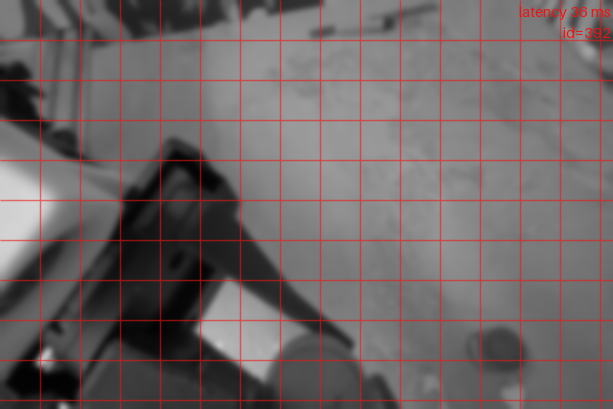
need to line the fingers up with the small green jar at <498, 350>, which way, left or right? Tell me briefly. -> The small green jar at <498, 350>? right.
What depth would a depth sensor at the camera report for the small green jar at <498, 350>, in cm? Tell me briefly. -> Somewhere near 24.8 centimetres.
